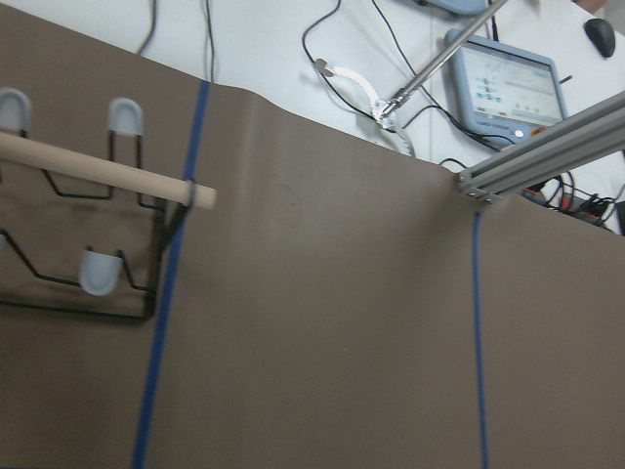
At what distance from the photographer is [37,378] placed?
374mm

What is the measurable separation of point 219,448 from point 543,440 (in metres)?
0.436

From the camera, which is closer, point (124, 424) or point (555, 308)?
point (124, 424)

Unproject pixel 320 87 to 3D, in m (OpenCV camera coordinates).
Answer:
(0.013, -0.233, 0.709)

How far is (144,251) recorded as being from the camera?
436 millimetres

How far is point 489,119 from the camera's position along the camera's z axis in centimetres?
84.3

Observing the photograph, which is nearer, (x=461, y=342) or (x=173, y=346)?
(x=173, y=346)

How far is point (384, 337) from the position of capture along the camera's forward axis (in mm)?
531

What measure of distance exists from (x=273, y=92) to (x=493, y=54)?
0.504m

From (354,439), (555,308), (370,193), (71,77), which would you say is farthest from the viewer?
(555,308)

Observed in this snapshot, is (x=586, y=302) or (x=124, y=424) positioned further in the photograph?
(x=586, y=302)

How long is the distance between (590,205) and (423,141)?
14.96 inches

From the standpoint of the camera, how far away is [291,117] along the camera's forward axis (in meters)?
0.549

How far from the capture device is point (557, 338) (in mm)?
657

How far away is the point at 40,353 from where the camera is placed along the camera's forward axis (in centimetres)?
37.9

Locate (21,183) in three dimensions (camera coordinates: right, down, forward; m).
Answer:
(-0.260, -0.048, 0.404)

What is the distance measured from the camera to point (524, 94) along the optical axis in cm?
91.2

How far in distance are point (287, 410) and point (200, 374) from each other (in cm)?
9.7

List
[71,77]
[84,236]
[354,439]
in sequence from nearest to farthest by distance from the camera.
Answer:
1. [84,236]
2. [71,77]
3. [354,439]

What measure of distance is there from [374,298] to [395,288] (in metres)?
0.033

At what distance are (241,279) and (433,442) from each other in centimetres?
29.3

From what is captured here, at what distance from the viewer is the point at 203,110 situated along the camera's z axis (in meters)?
0.500

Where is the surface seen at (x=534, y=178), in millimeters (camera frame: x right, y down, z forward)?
(280, -73, 570)
